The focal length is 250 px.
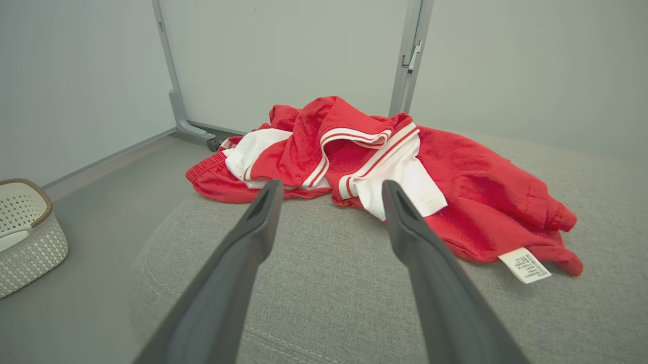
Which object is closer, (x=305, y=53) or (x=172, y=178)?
(x=305, y=53)

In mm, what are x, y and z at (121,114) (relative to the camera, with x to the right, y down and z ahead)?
(-758, -227, 896)

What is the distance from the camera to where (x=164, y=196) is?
0.844m

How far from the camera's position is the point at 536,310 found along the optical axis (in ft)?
0.639

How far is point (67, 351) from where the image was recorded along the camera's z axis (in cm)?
43.4

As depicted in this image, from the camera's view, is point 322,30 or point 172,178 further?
point 172,178

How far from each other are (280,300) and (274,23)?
835 mm

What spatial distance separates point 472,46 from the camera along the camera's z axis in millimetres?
648

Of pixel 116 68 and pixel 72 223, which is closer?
pixel 72 223

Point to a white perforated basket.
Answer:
[28,237]

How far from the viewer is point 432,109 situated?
766mm

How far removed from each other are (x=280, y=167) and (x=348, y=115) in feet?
0.341

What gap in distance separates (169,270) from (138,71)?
987 mm

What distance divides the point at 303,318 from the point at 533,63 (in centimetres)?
80.6

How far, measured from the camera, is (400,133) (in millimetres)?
312

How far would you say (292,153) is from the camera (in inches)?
12.19

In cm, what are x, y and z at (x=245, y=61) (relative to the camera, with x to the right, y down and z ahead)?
(-28.5, -40.9, 88.8)

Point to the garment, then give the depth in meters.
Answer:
[476, 192], 0.255 meters

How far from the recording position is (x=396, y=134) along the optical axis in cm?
31.2
